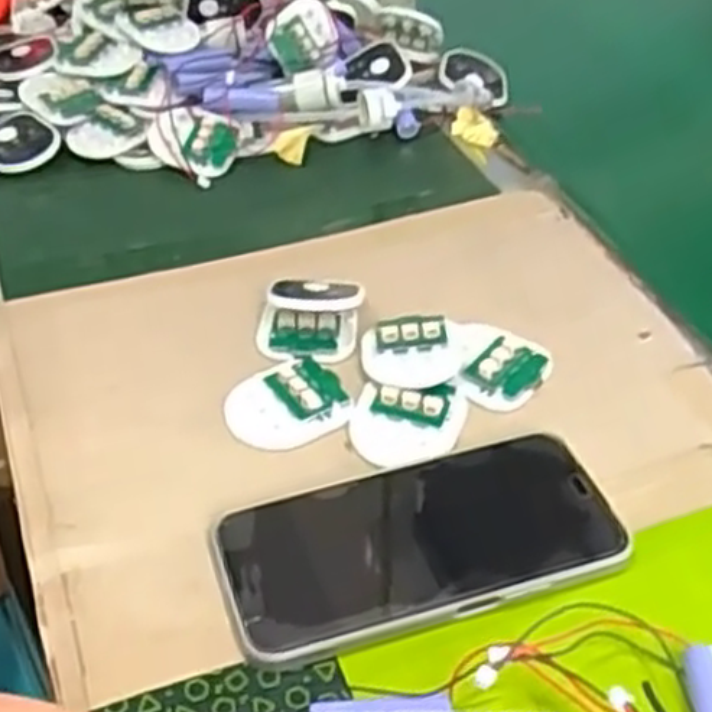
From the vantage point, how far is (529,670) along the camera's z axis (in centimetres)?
35.6

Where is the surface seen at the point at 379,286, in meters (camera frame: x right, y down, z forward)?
(0.012, -0.039, 0.581)

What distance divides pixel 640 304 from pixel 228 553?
0.891 ft

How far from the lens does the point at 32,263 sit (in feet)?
1.98

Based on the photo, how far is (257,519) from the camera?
44.2 centimetres

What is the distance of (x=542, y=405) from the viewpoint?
0.50 m

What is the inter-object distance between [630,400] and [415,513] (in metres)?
0.13

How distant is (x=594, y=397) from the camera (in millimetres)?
507

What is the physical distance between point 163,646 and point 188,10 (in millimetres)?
492

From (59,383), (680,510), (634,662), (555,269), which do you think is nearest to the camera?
(634,662)

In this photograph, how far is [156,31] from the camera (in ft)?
2.39

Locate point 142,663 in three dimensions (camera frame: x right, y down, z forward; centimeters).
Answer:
(-8.2, 11.8, 40.1)

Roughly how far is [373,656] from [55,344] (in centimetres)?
24.0

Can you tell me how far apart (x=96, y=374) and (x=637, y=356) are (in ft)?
0.89

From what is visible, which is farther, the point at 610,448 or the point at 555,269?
the point at 555,269

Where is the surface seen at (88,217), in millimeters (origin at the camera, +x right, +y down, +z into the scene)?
(-166, -87, 637)

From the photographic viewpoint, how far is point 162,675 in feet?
1.30

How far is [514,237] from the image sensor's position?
60.6cm

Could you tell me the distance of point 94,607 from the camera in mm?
418

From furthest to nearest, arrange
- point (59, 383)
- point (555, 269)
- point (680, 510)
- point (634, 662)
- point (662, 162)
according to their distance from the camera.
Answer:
point (662, 162)
point (555, 269)
point (59, 383)
point (680, 510)
point (634, 662)

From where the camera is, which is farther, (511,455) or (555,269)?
(555,269)

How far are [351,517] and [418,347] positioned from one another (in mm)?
111

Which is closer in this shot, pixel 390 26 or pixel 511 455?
pixel 511 455
